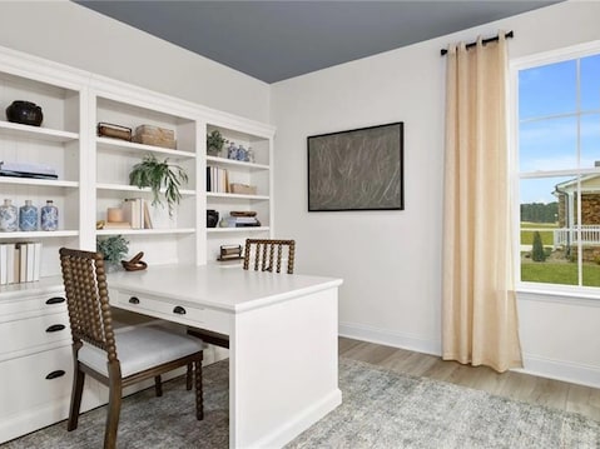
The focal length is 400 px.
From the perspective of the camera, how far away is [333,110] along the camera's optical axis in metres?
4.01

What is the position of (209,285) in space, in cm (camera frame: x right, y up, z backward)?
(-49, -33, -218)

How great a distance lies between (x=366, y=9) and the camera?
2942 mm

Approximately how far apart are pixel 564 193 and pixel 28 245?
366 cm

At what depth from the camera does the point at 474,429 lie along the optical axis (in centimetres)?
214

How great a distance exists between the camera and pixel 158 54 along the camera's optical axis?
3.43m

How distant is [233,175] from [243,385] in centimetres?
271

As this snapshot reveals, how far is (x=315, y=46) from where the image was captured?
356cm

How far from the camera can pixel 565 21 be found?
2803 millimetres

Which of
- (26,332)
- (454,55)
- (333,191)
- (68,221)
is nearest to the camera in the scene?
(26,332)

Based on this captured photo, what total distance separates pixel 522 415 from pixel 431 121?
228 cm

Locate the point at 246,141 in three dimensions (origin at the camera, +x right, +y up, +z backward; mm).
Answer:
(-578, 894, -4351)

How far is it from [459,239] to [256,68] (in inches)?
102

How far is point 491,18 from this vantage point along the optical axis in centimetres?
304

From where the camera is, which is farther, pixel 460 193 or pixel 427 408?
pixel 460 193

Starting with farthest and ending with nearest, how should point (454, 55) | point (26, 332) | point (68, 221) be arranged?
point (454, 55) → point (68, 221) → point (26, 332)

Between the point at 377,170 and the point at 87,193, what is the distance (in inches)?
93.6

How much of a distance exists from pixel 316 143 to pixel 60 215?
7.80 ft

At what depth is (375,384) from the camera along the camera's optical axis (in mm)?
2736

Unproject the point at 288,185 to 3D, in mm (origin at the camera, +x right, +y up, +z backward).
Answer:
(-119, 423, -4371)

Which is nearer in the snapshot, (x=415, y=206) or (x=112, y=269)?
(x=112, y=269)

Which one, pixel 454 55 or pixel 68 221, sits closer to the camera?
pixel 68 221

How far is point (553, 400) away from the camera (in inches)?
97.8
